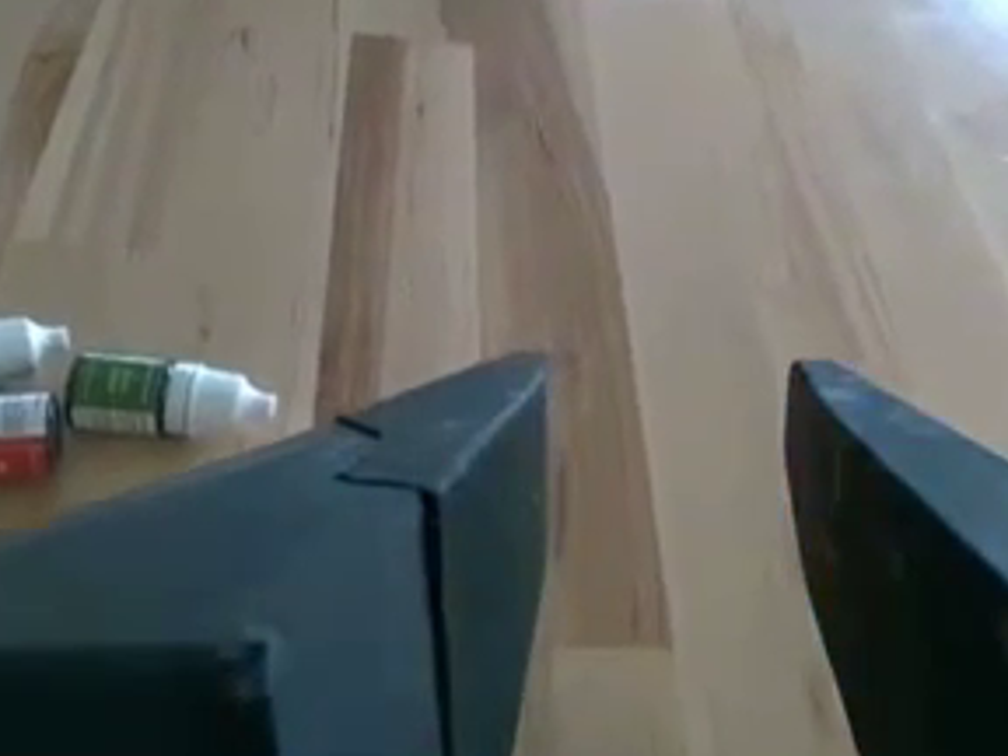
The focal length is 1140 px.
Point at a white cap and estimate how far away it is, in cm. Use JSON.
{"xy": [229, 404], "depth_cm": 28.3}
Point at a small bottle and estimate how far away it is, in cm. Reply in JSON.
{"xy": [145, 397], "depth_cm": 27.6}
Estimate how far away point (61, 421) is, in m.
0.280
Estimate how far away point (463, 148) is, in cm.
38.6
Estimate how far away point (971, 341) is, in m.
0.367
